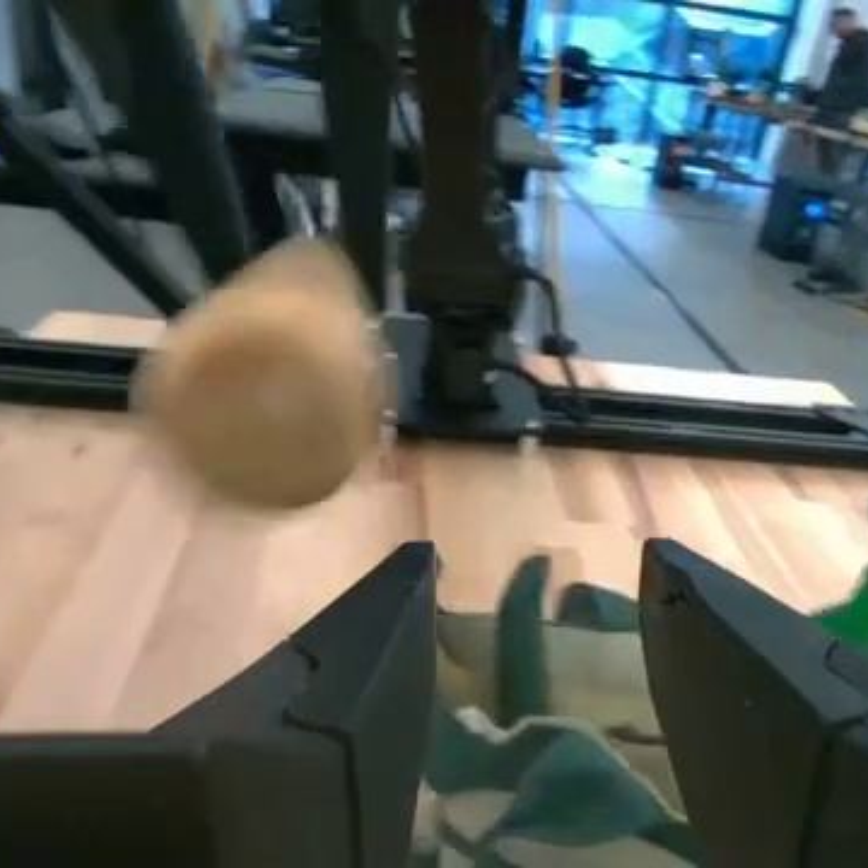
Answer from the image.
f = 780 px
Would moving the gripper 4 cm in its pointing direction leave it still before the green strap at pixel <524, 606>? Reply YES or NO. YES
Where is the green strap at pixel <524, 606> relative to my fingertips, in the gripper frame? right 0.3 cm / down 5.1 cm / forward 6.9 cm
